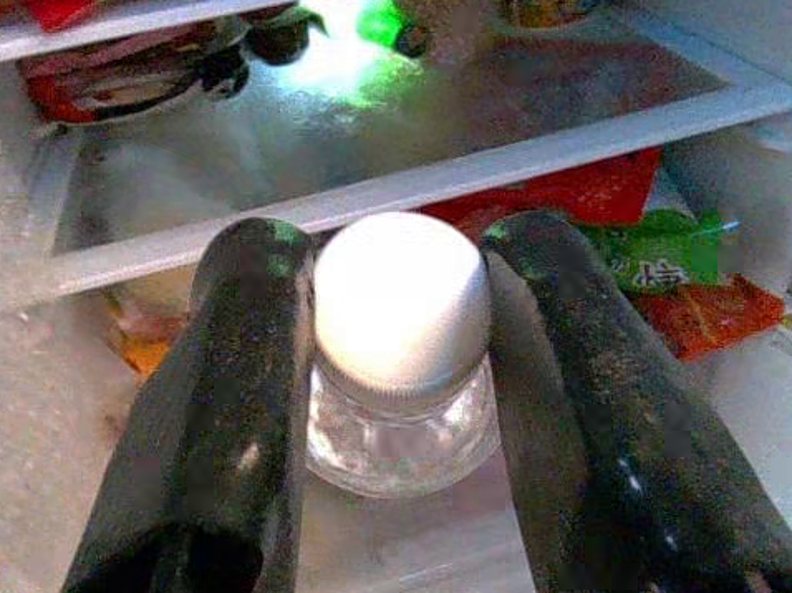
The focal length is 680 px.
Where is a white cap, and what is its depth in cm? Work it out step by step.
Pixel: (400, 280)
Endpoints: (402, 212), (402, 409)
Size in the image = 409 - 212 = 197 px
True size: about 2.7 cm
Depth = focal length * true size / size in the image = 680 * 2.7 / 197 = 9.3 cm
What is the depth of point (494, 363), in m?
0.09
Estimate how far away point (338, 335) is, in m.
0.09
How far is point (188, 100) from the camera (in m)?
0.62
